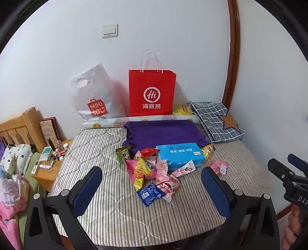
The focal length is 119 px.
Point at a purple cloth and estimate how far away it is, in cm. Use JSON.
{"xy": [163, 133], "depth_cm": 56.2}
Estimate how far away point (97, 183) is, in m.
0.092
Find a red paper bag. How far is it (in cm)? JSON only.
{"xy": [152, 92], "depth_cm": 57.0}
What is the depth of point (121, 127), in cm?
59.5
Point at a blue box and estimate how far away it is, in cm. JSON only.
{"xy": [181, 153], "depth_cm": 37.1}
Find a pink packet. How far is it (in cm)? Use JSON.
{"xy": [169, 187], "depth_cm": 30.4}
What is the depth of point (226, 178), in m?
0.347
